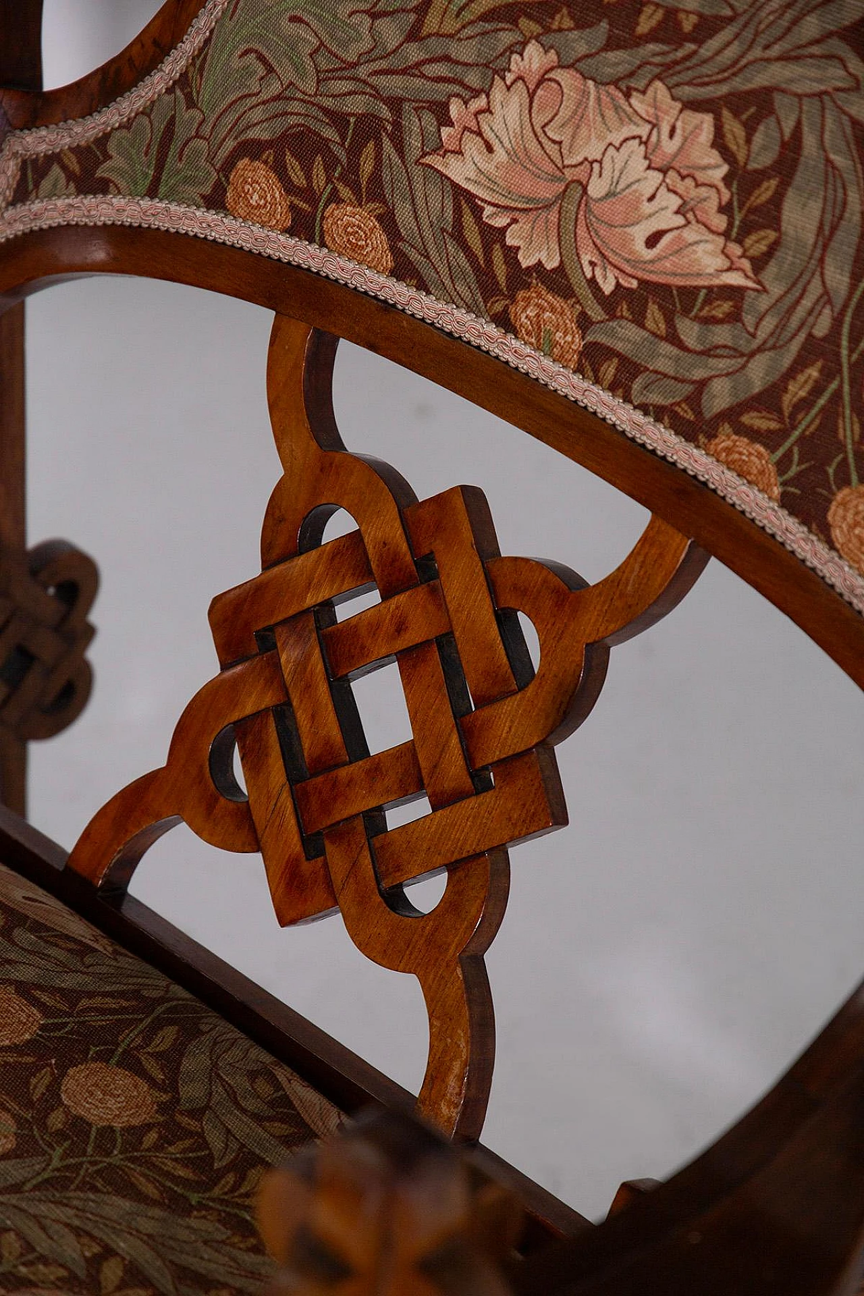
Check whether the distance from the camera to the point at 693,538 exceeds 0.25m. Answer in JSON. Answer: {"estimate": true}
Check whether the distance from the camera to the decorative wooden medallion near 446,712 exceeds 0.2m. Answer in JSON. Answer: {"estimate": true}
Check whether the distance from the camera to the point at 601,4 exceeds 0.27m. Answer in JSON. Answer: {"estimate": true}
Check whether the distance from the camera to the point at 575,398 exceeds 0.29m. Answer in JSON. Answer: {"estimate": true}
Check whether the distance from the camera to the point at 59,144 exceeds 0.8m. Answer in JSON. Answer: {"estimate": false}
